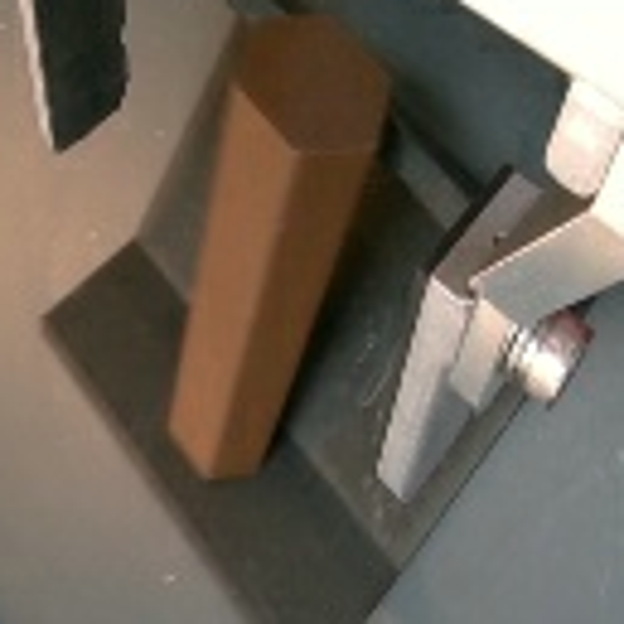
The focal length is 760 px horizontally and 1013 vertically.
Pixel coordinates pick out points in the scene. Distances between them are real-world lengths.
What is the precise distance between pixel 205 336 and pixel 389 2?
3.63 inches

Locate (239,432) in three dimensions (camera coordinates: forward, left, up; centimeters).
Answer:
(20.5, 2.0, -2.5)

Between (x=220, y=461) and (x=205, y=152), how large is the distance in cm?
7.6

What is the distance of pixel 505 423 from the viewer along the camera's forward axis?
210mm

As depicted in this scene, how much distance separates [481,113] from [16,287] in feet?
0.57

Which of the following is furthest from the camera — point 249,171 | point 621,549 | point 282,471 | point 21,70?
point 21,70

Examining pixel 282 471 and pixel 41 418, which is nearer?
pixel 282 471

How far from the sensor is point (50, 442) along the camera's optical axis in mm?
279

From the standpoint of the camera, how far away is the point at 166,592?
0.856ft

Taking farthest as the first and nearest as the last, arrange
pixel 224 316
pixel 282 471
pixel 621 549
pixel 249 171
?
pixel 282 471 → pixel 621 549 → pixel 224 316 → pixel 249 171

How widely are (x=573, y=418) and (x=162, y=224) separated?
13.1 centimetres

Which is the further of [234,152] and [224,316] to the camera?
[224,316]

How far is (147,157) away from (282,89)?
0.12m

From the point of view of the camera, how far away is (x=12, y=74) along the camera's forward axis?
280 millimetres

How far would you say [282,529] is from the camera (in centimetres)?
21.9

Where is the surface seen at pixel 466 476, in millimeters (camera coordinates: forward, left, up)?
(213, -42, -34)

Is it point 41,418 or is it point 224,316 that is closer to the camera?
point 224,316

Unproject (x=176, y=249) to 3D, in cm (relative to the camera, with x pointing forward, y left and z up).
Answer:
(24.7, 4.5, 1.5)

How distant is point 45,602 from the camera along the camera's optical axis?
0.28 metres

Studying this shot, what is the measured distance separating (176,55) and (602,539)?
0.551ft

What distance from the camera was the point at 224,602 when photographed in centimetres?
25.2

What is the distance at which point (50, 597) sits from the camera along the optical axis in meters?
0.28

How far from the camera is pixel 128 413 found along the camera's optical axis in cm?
22.4
